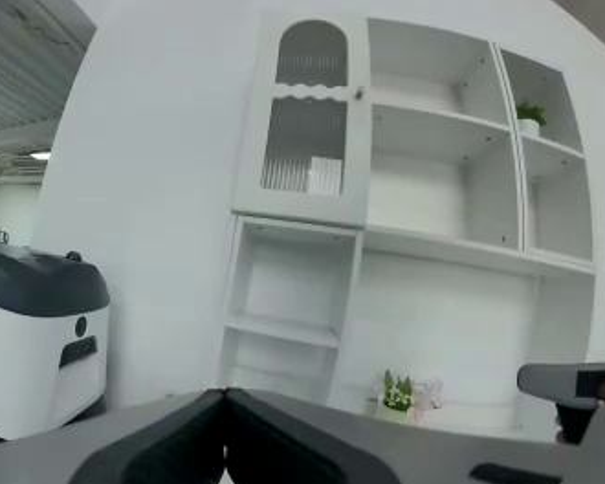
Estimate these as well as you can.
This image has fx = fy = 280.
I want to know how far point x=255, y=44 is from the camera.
roughly 37.6 inches
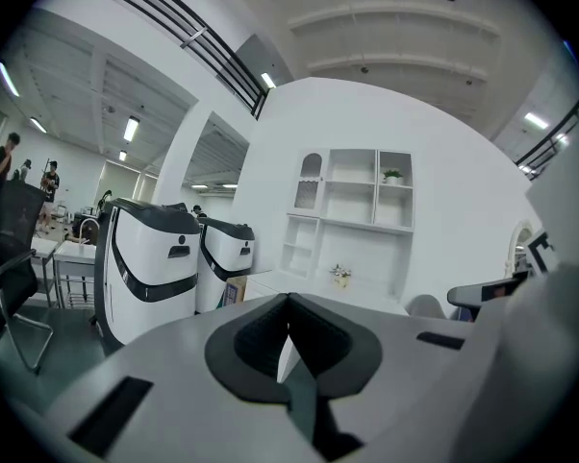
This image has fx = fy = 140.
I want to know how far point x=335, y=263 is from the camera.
roughly 48.9 inches
